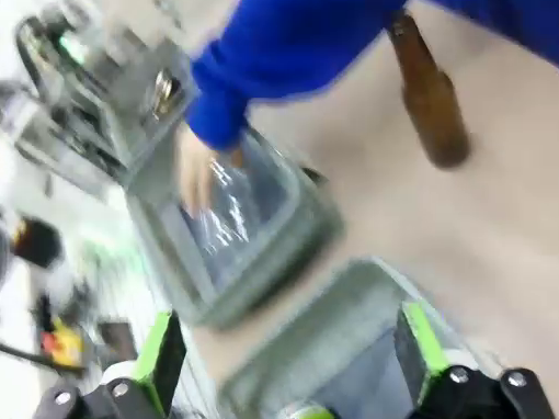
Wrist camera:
How far off is the surface at (x=75, y=111) from the surface at (x=221, y=290)? Round it. Reply in plain English.
Answer:
The estimated distance from the surface at (x=75, y=111) to the surface at (x=221, y=290) is 2.32 meters.
How far off is the surface at (x=167, y=327) from the surface at (x=550, y=355)? Round it. Reply in plain English.
Answer:
The estimated distance from the surface at (x=167, y=327) to the surface at (x=550, y=355) is 0.33 meters.
How far off is the surface at (x=455, y=148) from the surface at (x=238, y=416)? Round it. Reply in plain English.
Answer:
The estimated distance from the surface at (x=455, y=148) to the surface at (x=238, y=416) is 0.35 meters.
